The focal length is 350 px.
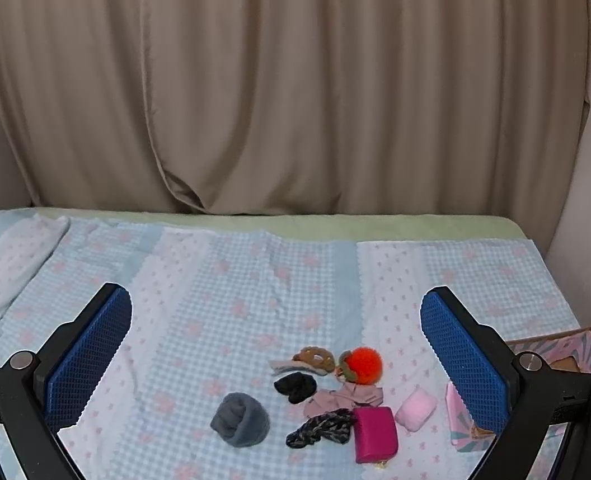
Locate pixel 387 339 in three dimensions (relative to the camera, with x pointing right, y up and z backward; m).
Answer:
(0.174, -0.192, -0.622)

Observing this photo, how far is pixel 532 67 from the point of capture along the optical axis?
0.711m

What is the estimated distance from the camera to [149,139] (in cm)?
96.5

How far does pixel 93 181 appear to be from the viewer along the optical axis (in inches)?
41.93

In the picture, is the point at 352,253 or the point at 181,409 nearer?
the point at 181,409

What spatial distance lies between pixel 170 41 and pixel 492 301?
1.010 metres

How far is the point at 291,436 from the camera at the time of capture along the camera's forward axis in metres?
0.461

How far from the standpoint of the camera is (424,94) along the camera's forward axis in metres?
0.834

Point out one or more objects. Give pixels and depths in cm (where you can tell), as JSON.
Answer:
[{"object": "pale pink roll", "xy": [415, 410], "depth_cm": 48.4}, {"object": "orange pompom", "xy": [362, 361], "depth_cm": 55.1}, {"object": "black scrunchie", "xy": [295, 387], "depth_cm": 53.0}, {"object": "grey knit ball", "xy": [241, 419], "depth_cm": 48.7}, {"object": "dark braided band", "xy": [319, 428]}, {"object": "blue checked sheet", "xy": [221, 295], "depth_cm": 75.4}]

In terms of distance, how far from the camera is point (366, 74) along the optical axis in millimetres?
813

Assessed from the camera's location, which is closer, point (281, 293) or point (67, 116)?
point (281, 293)

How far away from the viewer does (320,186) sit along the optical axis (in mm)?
1012

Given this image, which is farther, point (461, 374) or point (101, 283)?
point (101, 283)

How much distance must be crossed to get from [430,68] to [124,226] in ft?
3.355

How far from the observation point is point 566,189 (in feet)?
2.903

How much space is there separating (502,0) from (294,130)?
0.717 metres

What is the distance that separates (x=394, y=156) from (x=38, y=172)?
1.323m

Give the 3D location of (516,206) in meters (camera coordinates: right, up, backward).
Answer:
(0.742, 0.088, -0.977)
